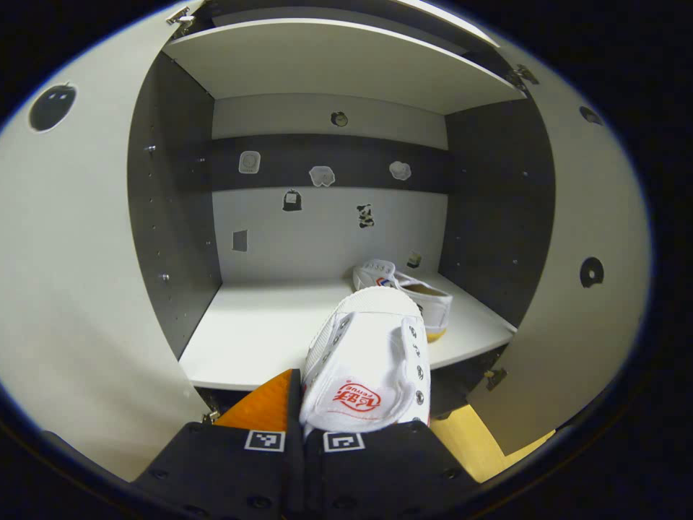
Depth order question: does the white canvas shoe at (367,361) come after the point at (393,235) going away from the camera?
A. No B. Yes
A
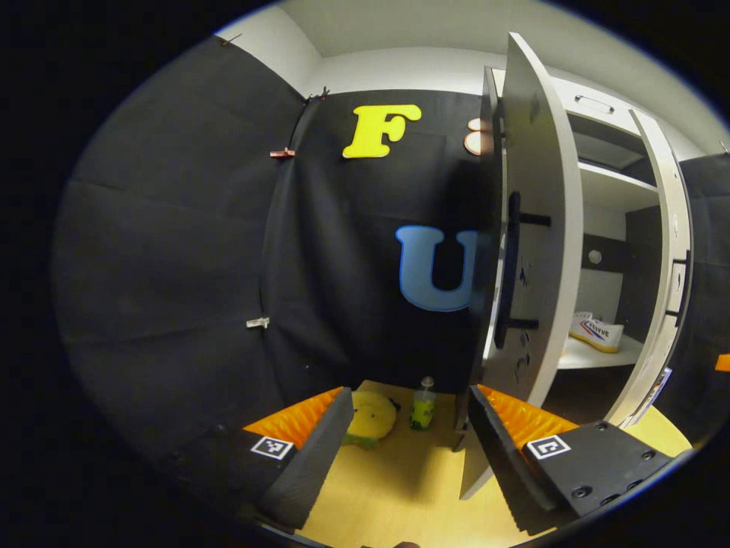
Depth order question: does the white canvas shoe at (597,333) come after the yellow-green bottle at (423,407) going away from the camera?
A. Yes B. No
B
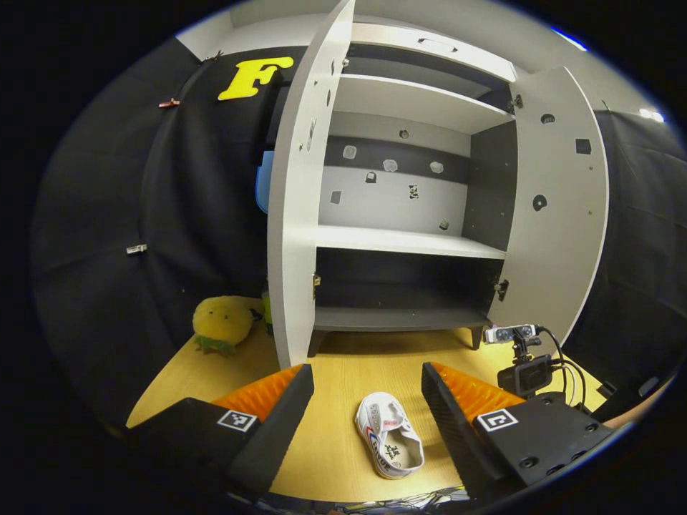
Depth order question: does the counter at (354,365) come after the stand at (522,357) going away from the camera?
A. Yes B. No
A
